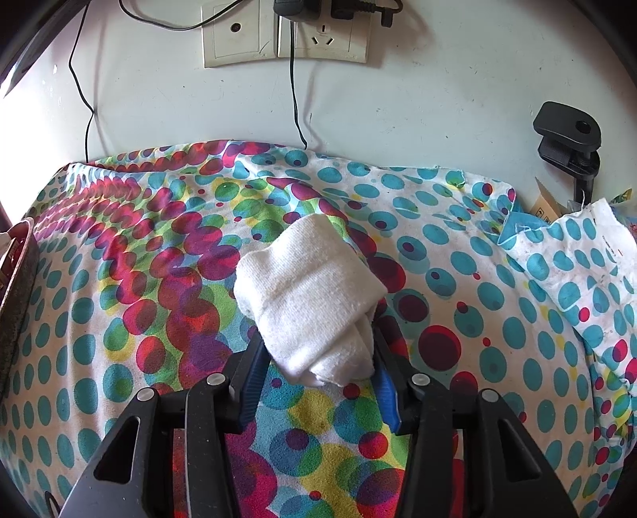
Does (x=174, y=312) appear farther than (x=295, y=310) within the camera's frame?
Yes

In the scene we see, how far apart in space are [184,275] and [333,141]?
7.90 inches

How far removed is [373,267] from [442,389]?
10.0 centimetres

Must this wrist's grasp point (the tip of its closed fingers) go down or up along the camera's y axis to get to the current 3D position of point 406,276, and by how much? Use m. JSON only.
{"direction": "up", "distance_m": 0.032}

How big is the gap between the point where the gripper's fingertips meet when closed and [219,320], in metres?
0.059

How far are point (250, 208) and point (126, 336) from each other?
138 mm

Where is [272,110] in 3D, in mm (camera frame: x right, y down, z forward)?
(-49, -171, 218)

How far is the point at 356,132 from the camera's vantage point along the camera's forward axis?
227 millimetres

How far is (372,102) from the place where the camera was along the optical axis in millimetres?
198

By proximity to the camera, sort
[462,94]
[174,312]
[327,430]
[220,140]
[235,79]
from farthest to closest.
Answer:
[220,140], [235,79], [462,94], [174,312], [327,430]

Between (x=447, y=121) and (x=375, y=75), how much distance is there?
88mm

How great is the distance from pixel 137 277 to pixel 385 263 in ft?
0.596

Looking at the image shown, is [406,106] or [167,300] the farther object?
[406,106]

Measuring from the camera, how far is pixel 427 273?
159 mm

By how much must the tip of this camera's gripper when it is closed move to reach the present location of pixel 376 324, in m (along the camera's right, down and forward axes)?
(0.030, -0.008, -0.005)

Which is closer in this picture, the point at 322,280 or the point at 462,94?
the point at 322,280

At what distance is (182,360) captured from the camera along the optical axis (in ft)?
0.375

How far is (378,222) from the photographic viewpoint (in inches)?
7.52

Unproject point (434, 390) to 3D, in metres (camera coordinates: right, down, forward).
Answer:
(0.040, 0.041, 0.070)

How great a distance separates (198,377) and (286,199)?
0.502ft

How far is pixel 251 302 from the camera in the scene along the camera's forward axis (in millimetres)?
95

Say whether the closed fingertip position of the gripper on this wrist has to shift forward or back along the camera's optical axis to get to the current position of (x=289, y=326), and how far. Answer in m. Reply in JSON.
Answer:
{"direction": "back", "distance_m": 0.042}

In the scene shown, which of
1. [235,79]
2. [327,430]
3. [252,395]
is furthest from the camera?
[235,79]

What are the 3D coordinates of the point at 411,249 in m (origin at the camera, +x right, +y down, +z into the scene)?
(0.070, -0.016, 0.173)

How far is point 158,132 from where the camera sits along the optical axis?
240 millimetres

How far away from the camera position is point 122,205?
20.5cm

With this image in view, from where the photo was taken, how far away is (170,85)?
189 mm
